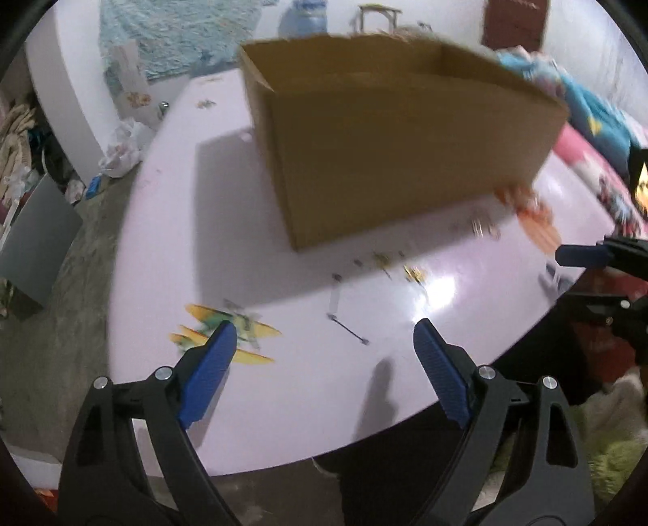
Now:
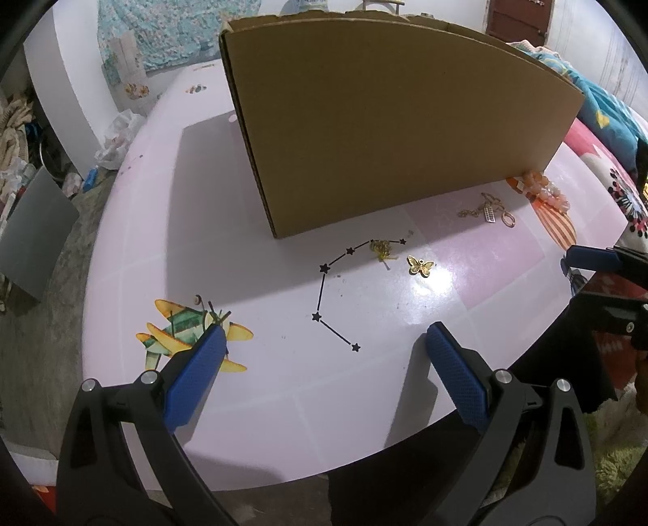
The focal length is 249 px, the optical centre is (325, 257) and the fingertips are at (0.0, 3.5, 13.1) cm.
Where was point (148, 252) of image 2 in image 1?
[175, 262]
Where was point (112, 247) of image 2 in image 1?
[137, 257]
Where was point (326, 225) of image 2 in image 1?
[337, 240]
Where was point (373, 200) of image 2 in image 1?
[376, 219]
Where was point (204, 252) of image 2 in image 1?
[230, 263]
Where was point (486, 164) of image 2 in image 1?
[476, 182]
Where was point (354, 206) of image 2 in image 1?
[360, 225]
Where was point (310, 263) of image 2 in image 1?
[325, 272]
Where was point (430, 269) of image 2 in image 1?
[424, 276]
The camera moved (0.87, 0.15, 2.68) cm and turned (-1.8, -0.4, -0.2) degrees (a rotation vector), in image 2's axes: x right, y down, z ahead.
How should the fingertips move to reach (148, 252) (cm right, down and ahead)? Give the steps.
In image 1: (175, 262)
Lens distortion: too large to triangulate
Depth by eye ≈ 14.2 cm
Right of the camera ≈ -12.4 cm
Down from the camera ≈ -0.3 cm
From the fingertips = (right, down, depth) − fingertips = (-12.4, -0.3, 14.2) − (0.0, 3.5, 13.1) = (-12.4, -3.8, 1.1) cm
Between the fingers? no
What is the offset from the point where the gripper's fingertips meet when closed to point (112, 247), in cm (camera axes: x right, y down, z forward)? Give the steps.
In image 1: (137, 257)
Lens distortion: too large to triangulate
Depth by eye ≈ 14.6 cm
Right of the camera ≈ -17.2 cm
Down from the camera ≈ -0.8 cm
From the fingertips = (right, down, depth) − fingertips = (-17.2, -0.8, 14.6) − (0.0, 3.5, 13.1) = (-17.2, -4.3, 1.5) cm
Between the fingers? no
